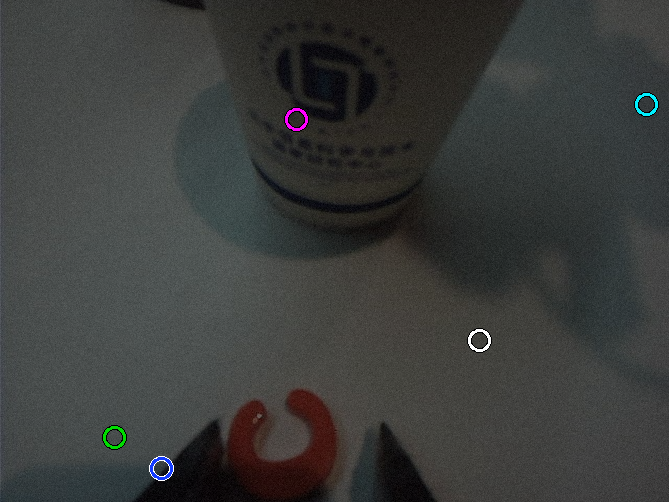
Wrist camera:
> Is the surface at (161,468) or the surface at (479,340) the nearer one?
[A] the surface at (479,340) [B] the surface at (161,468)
B
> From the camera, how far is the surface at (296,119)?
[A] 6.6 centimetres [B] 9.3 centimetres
B
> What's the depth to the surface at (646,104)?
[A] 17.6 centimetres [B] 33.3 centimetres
A
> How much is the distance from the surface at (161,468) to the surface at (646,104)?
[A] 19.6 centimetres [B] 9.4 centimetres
A
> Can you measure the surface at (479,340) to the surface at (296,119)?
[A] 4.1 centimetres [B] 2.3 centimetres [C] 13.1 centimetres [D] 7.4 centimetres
D
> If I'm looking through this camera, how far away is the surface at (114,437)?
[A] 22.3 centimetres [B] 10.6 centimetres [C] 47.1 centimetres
B
